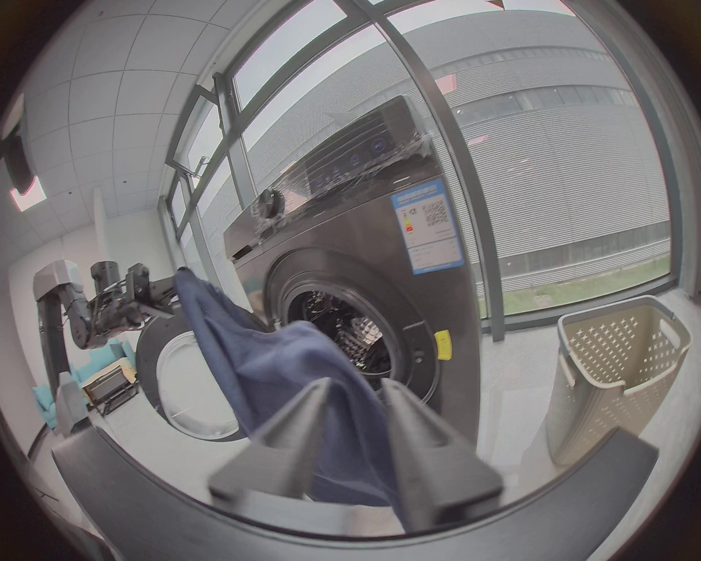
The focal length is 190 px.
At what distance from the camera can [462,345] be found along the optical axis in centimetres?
25.0

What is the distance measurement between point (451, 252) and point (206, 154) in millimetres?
2732

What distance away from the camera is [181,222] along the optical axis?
243.0 centimetres

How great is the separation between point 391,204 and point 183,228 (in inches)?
147.12

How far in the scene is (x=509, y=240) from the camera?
754mm

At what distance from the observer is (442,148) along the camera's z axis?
0.70 m

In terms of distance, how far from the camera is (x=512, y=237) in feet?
2.43

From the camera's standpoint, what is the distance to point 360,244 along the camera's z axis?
0.920 ft

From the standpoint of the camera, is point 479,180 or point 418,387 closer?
point 418,387

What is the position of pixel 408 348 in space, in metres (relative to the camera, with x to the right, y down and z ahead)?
(0.098, 0.118, 0.307)

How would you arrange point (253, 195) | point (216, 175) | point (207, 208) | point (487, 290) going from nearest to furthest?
point (487, 290), point (253, 195), point (216, 175), point (207, 208)

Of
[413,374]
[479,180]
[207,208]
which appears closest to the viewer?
[413,374]

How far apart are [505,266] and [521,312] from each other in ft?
0.94

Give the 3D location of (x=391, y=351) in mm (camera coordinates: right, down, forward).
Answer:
(72, 130, 325)

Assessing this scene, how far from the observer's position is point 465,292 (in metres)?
0.23

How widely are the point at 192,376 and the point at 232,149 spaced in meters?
1.76

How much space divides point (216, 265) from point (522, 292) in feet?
10.39

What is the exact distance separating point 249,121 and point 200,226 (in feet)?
5.58

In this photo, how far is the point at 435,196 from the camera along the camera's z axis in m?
0.20

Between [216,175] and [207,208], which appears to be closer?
[216,175]

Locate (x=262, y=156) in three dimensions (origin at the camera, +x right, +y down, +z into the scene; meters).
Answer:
(-0.722, -1.001, 1.290)

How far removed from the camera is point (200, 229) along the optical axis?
2178 millimetres

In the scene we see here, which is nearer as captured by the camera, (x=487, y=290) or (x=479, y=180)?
(x=479, y=180)
